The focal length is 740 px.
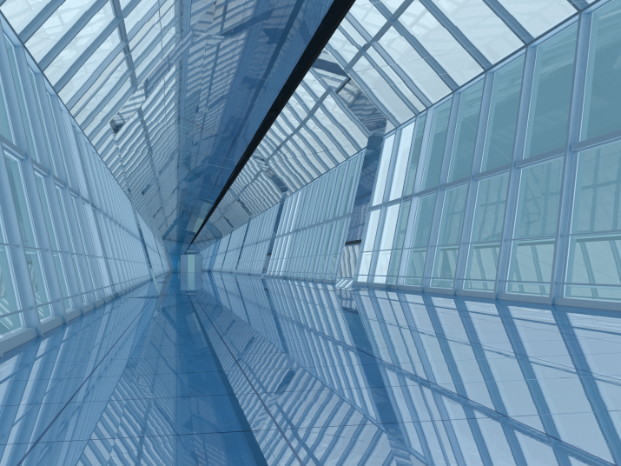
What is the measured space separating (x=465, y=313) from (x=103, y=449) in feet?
25.1

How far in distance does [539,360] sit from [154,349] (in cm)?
316

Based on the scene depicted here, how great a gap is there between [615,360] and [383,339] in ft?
7.32

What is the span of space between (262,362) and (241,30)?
18.0 feet

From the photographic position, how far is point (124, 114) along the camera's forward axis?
691 inches

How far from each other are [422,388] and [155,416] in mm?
1495

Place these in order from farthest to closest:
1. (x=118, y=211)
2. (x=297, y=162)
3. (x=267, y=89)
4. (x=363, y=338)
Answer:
(x=297, y=162), (x=118, y=211), (x=267, y=89), (x=363, y=338)

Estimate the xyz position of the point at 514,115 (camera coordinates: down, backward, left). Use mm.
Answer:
(-5663, -36866, -10035)

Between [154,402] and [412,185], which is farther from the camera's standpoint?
[412,185]

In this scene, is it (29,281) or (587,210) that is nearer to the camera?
(29,281)

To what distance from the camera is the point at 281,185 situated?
35.7 meters

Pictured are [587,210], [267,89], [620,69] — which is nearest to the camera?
[267,89]

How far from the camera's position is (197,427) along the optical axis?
362 centimetres

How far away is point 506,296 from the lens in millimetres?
13320

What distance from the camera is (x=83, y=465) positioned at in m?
2.99

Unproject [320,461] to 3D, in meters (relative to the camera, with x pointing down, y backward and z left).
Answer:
(0.76, -3.00, -0.02)

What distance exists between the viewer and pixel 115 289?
66.8ft

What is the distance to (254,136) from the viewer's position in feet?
61.1

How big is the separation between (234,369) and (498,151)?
1266 inches

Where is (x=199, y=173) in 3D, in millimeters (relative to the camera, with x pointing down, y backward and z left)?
(-2021, -26636, 3928)

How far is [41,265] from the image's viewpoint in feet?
112

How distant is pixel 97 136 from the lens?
18929 mm

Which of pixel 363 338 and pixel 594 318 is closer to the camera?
pixel 363 338
